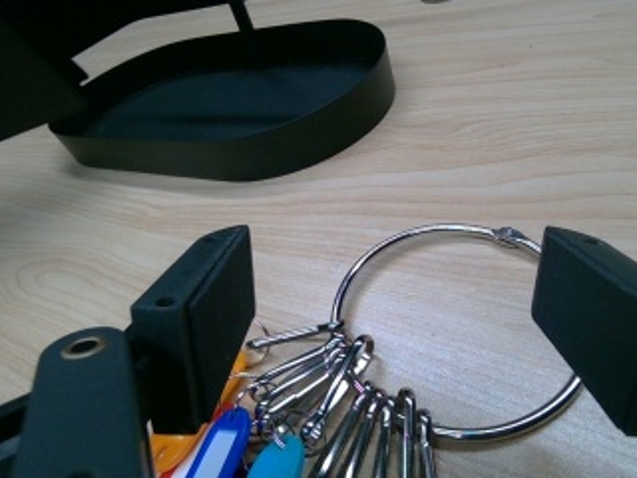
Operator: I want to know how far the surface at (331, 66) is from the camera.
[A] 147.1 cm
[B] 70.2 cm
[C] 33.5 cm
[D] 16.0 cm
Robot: C
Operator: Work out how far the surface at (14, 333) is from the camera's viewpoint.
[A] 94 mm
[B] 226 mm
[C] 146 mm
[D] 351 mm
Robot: B
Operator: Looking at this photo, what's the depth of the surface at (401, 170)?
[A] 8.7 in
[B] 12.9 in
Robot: A
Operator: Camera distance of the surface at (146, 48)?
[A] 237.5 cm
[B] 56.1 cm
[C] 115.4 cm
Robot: B
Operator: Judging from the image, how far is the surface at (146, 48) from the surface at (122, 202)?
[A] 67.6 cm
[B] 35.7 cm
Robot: B
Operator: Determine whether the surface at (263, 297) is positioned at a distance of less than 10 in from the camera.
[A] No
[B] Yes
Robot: B
